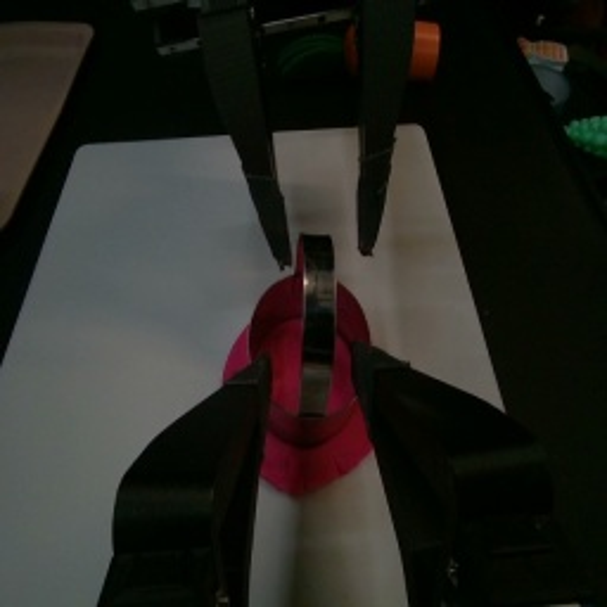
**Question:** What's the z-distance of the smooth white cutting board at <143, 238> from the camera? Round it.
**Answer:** 23 cm

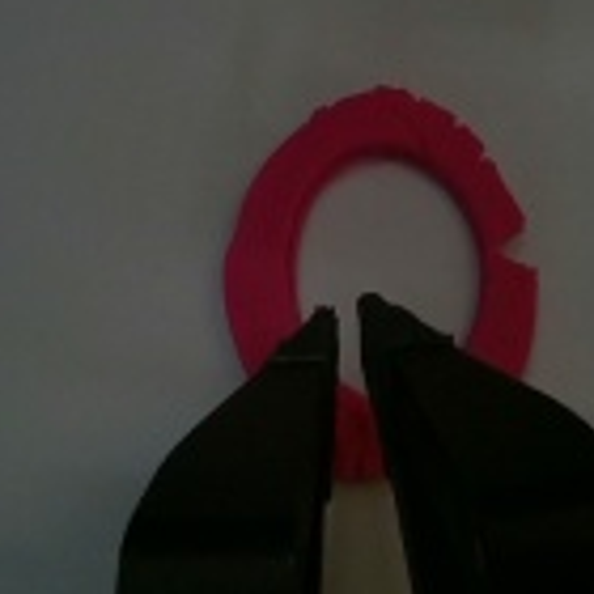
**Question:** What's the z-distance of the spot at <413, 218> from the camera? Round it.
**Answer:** 18 cm

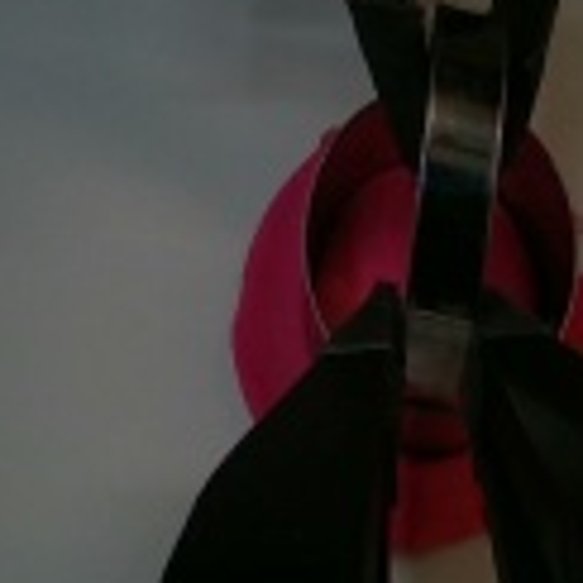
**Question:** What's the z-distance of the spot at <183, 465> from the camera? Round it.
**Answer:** 15 cm

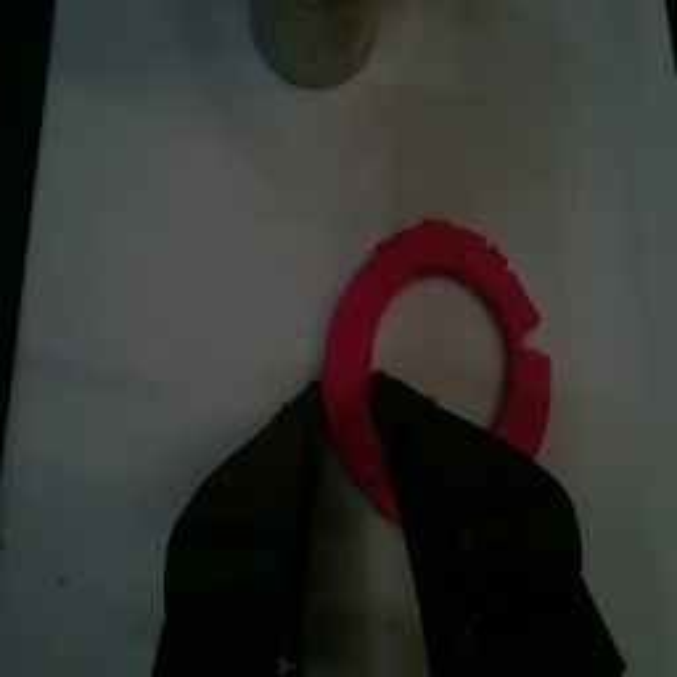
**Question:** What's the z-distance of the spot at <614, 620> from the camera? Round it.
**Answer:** 14 cm

